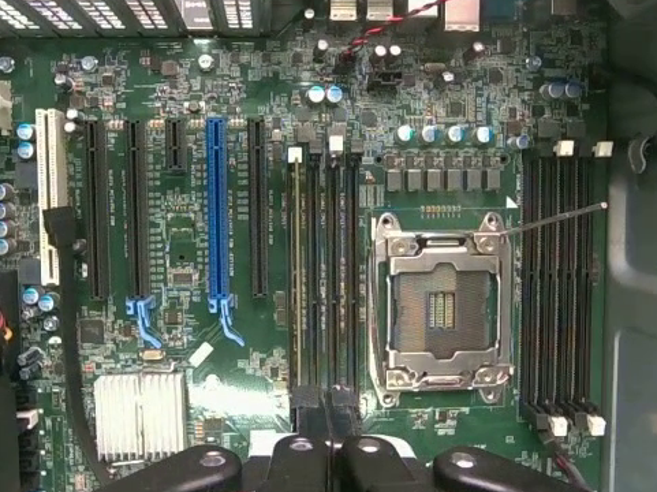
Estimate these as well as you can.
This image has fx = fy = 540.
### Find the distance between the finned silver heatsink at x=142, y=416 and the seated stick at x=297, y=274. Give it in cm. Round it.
11 cm

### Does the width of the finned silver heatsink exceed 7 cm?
no

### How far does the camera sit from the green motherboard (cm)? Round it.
28 cm

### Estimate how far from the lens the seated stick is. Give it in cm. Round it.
28 cm

